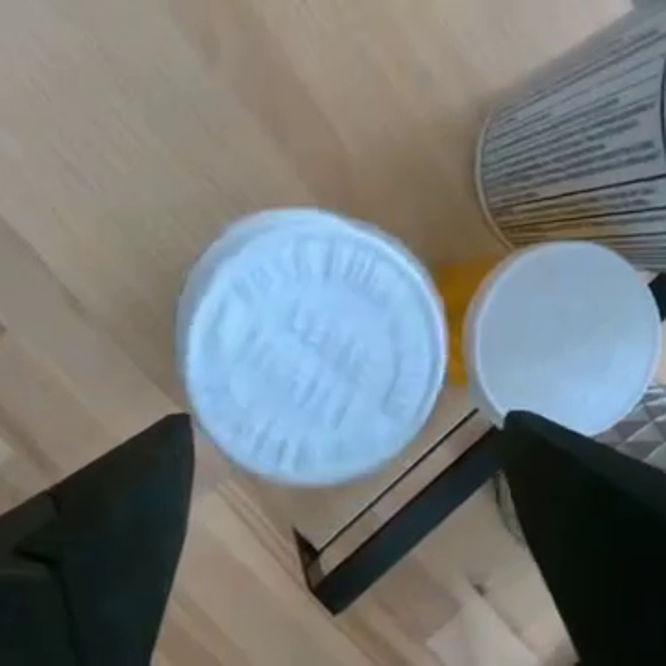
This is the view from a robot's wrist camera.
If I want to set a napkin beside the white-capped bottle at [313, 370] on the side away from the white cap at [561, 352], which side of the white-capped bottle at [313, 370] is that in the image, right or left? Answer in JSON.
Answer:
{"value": "left"}
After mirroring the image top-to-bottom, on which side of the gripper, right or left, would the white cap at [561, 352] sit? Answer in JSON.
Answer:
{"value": "right"}
